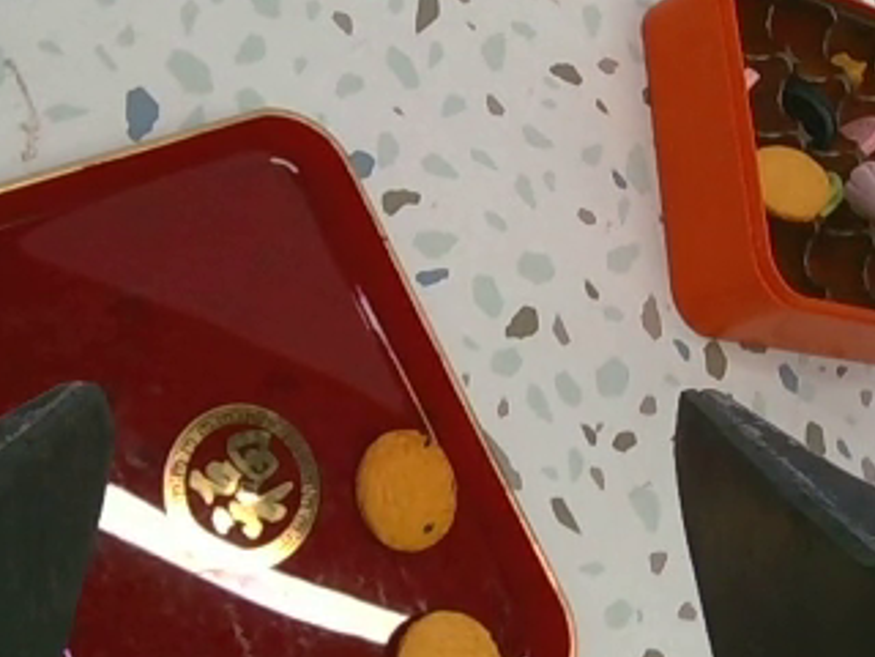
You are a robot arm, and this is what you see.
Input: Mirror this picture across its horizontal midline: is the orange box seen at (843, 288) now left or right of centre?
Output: Right
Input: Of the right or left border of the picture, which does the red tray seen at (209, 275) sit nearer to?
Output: Left
